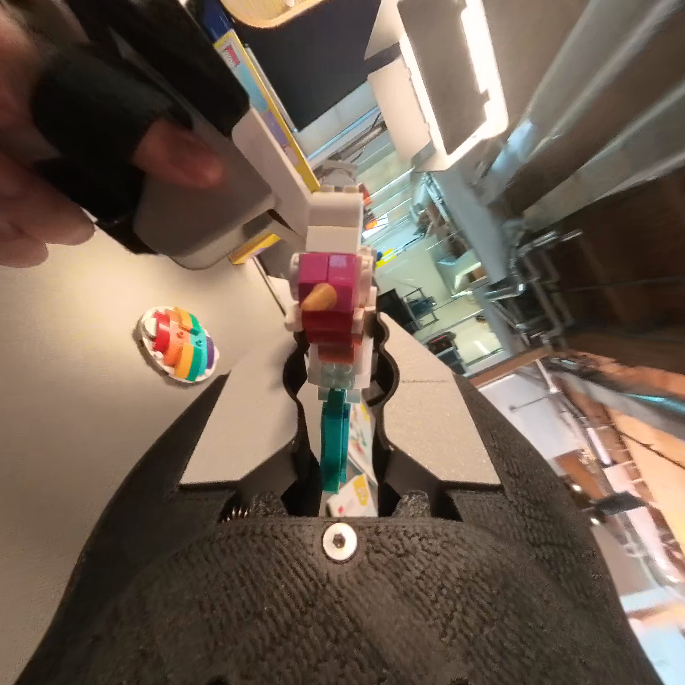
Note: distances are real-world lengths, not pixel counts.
Pixel [232, 486] to pixel [268, 501], how far? Roughly is fine.
Around 1 cm, point to point.
What is the direct line distance between pixel [59, 534] and pixel [477, 454]? Roughly is fine.
That's roughly 16 cm.
For pixel [232, 486] and pixel [608, 108], which is farther from the camera?
Farther: pixel [608, 108]
